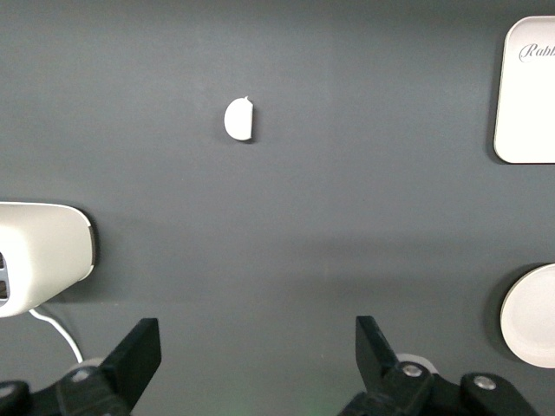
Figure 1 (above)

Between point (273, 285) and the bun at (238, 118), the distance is 29.0 cm.
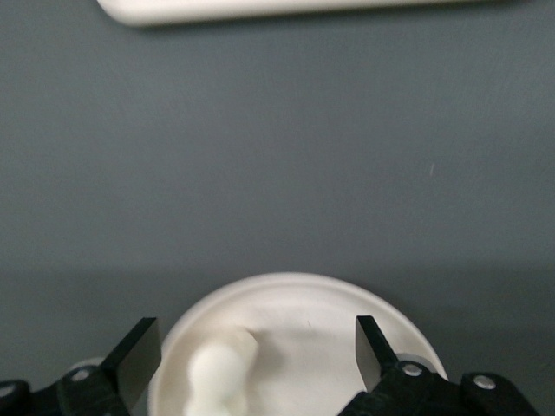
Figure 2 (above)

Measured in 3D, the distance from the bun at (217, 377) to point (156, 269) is 9.1 cm.
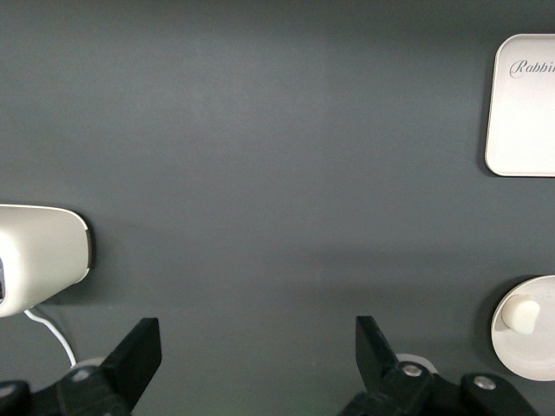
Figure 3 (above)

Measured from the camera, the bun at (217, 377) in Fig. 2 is 21.0 cm away.
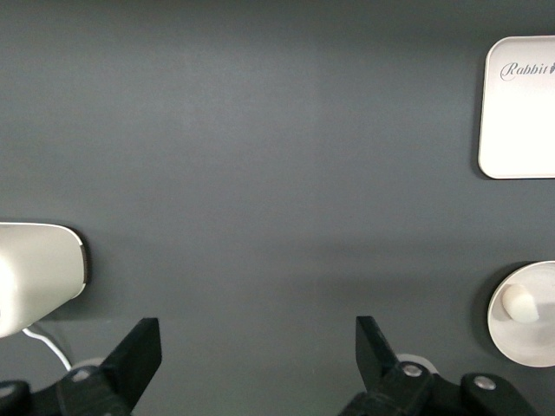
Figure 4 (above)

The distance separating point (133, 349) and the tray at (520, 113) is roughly 64.8 cm.
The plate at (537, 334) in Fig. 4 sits 60.1 cm from the camera.
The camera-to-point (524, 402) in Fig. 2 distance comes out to 9.0 cm.
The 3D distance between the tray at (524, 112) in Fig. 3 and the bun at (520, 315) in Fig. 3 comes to 33.8 cm.
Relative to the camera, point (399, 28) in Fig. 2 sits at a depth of 21.6 cm.
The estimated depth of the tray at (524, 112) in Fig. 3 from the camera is 54.5 cm.
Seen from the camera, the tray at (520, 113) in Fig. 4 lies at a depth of 54.3 cm.
